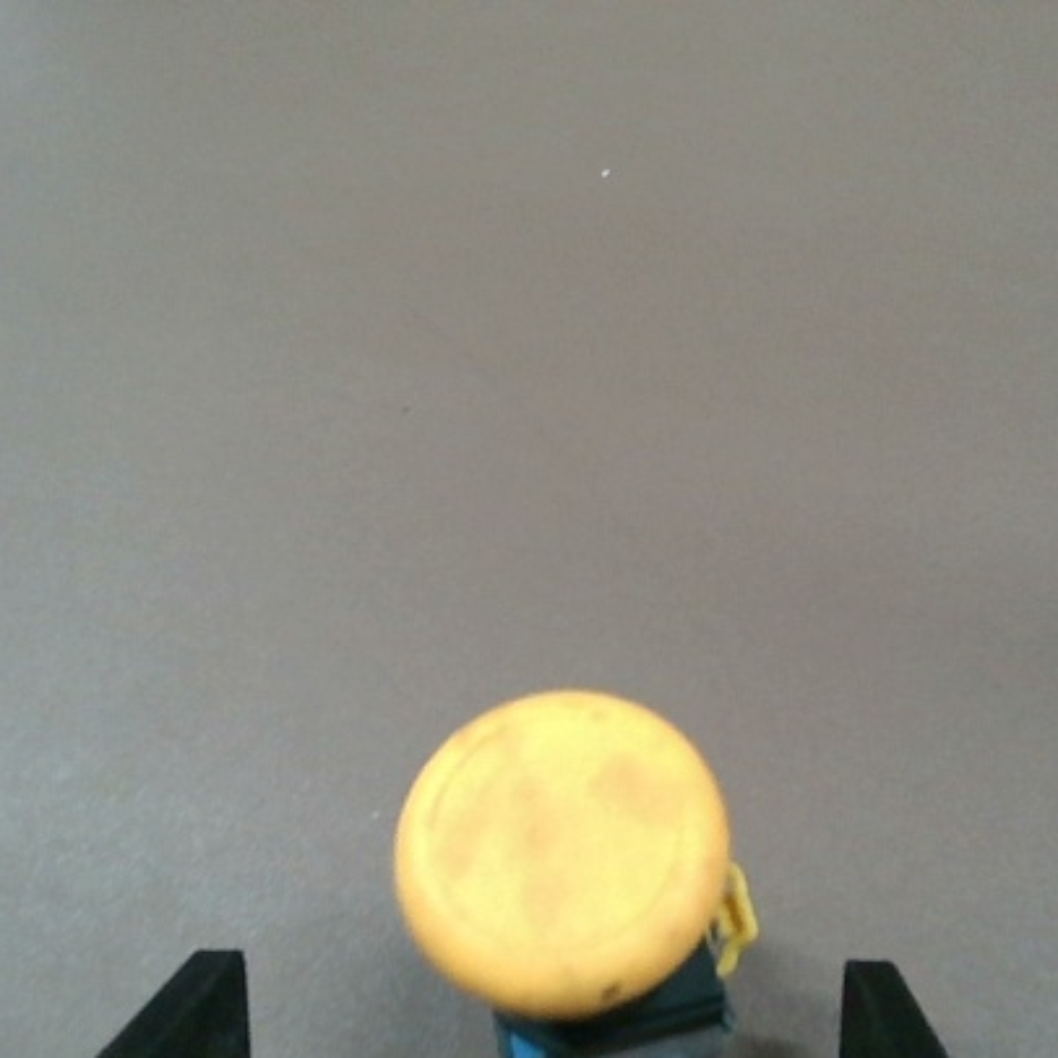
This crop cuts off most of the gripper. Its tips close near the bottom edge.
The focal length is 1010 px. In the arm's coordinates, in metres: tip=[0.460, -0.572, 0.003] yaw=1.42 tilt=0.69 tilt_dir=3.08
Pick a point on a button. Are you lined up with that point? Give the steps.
Button: at (566, 858)
Spot straight below the gripper: (546, 1018)
Error right in the image ~ 0.011 m
Error up in the image ~ 0.000 m
Image right, in the arm's axes = (cos(yaw), sin(yaw)) = (cos(1.42), sin(1.42)) = (0.150, 0.989)
Image up, in the arm's axes = (-sin(yaw), cos(yaw)) = (-0.989, 0.150)
Move = error right * image right + error up * image up = 0.011 * (0.150, 0.989) + 0.000 * (-0.989, 0.150) = (0.002, 0.011) m
New position = tip + move = (0.460, -0.572) + (0.002, 0.011) = (0.462, -0.561) m
Length of the move = sqrt(0.002**2 + 0.011**2) = 0.011 m
Lined up (within 0.02 m)? 0.011 < 0.02, so yes
